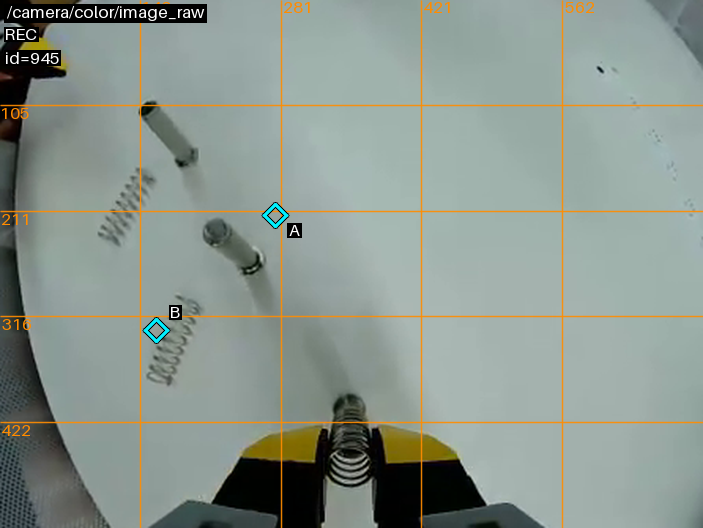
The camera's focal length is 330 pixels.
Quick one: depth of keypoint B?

16.7 centimeters

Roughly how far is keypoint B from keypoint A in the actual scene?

9.7 centimeters

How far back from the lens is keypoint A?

18.5 centimeters

